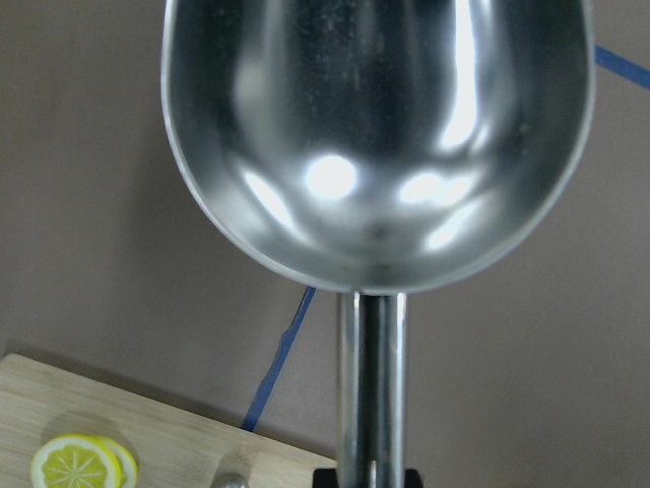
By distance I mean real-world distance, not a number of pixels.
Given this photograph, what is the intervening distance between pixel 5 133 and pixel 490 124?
0.301 metres

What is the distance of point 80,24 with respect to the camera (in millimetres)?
285

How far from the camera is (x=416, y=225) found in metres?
0.141

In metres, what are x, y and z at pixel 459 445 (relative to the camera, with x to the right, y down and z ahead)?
(0.105, 0.159, 0.368)

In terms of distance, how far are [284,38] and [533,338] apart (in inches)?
11.57

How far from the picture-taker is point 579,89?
0.431 ft

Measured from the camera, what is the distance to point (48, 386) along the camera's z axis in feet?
1.073

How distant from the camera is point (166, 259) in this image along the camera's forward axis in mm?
324

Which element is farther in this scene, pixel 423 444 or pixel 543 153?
pixel 423 444

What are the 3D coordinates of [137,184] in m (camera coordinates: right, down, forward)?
(-0.125, -0.038, 0.311)

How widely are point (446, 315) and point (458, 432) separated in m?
0.099

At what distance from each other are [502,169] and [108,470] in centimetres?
32.7

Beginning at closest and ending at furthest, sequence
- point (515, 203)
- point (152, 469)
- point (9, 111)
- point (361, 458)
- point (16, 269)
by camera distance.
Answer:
point (361, 458), point (515, 203), point (9, 111), point (16, 269), point (152, 469)

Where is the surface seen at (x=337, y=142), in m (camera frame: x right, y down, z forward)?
(0.004, -0.031, 0.147)

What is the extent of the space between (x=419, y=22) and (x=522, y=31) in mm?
30

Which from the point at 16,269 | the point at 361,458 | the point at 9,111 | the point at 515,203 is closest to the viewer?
the point at 361,458

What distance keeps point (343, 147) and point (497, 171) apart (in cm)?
4.7

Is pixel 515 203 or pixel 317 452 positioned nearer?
pixel 515 203

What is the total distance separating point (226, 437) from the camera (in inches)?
13.49

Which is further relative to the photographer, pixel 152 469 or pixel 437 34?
pixel 152 469

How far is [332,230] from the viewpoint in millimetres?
140

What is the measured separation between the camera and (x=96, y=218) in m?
0.315

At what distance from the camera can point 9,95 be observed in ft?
0.964
